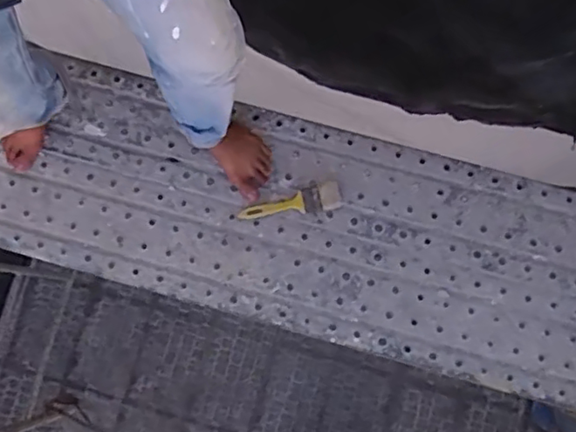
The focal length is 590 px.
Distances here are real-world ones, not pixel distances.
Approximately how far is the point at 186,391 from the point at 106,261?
1750 mm

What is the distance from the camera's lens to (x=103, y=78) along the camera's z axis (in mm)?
1249

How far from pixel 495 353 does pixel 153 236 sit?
2.302 ft

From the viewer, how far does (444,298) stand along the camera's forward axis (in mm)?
1127

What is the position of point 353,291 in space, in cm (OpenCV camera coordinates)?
(13.0, 14.9, 114.3)

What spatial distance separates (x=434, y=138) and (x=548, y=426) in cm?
143.8

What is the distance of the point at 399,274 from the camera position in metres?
1.143

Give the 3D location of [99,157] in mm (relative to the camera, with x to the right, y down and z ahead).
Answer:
(-381, -117, 1231)

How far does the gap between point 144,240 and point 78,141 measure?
24.8 cm

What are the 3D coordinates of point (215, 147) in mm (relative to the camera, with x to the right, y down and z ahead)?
(-139, -131, 1160)

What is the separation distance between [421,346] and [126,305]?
202.4cm

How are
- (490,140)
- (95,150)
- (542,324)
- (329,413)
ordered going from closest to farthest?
1. (542,324)
2. (95,150)
3. (490,140)
4. (329,413)

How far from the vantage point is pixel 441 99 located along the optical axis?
146.9cm

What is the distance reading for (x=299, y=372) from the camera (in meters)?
2.714

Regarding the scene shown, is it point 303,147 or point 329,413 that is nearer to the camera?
point 303,147

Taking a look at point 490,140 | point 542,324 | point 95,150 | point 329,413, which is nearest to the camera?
point 542,324

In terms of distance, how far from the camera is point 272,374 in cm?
273.3

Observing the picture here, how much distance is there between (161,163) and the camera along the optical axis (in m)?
1.213

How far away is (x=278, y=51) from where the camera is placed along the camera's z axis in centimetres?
160.2

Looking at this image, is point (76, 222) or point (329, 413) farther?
point (329, 413)

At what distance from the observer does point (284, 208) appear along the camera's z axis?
1.179m

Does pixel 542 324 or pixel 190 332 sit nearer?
pixel 542 324

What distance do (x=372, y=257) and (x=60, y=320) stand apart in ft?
6.686
